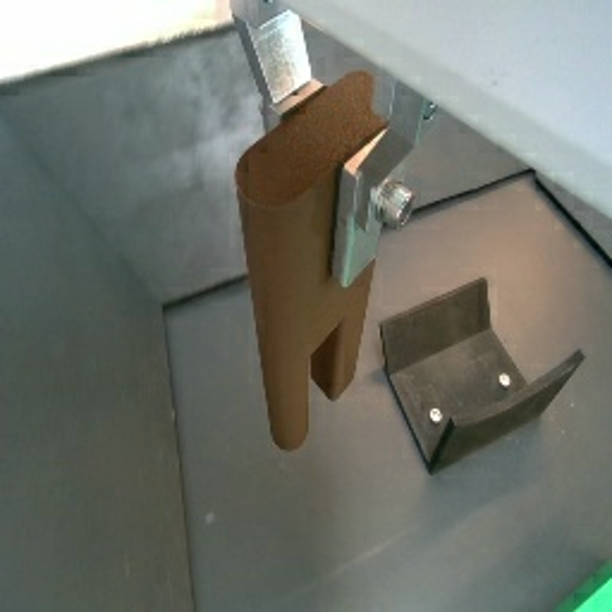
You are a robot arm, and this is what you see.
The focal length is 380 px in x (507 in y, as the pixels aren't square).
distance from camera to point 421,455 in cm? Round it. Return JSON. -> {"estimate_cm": 33}
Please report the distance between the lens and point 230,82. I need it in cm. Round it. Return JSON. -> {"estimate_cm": 42}
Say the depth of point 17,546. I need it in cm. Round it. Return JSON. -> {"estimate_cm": 22}
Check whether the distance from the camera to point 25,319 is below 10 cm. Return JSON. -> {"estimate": false}
